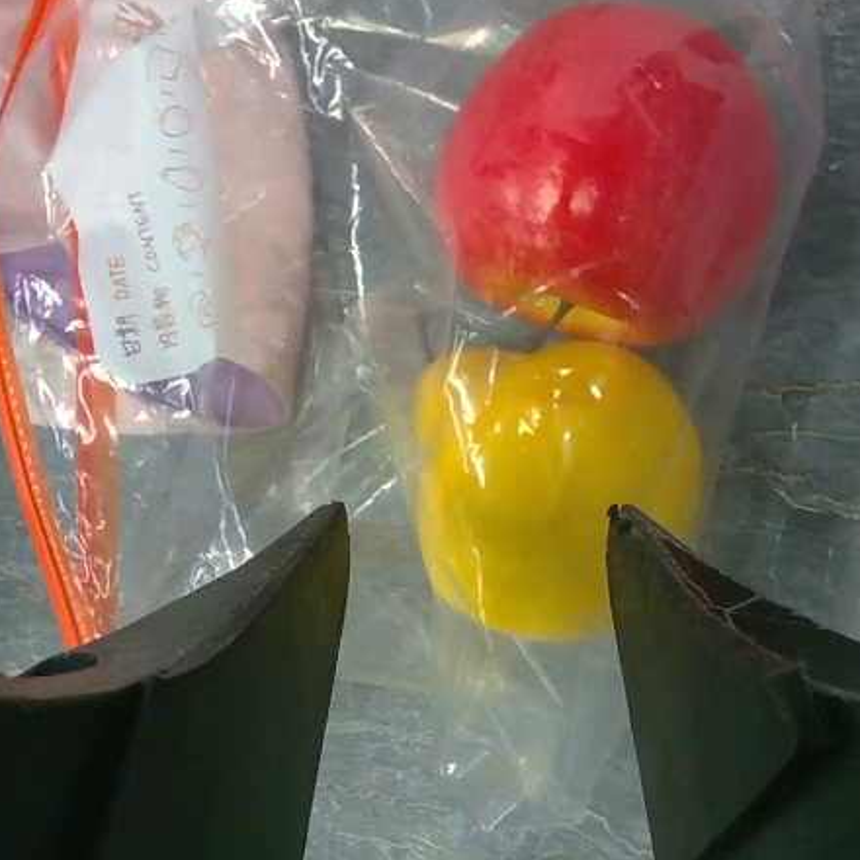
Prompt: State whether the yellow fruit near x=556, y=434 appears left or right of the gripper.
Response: Confirmed: right.

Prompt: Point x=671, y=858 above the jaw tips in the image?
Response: No.

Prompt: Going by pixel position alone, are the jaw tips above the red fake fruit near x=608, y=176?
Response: No.

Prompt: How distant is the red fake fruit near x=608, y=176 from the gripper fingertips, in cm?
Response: About 7.2 cm straight-line.

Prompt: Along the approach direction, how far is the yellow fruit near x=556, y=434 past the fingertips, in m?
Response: 0.022 m along the approach axis.

